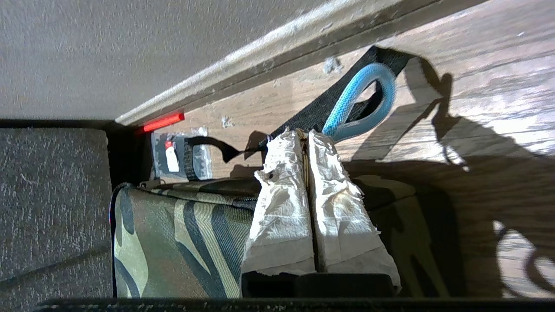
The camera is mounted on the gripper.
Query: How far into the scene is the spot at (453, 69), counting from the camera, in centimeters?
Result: Approximately 22 cm.
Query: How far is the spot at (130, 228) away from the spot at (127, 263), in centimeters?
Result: About 4 cm, straight-line.
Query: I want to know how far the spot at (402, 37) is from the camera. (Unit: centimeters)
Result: About 24 cm.
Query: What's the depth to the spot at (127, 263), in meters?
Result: Close to 0.26 m.
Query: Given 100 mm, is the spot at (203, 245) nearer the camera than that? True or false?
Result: False
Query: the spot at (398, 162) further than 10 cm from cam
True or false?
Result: True
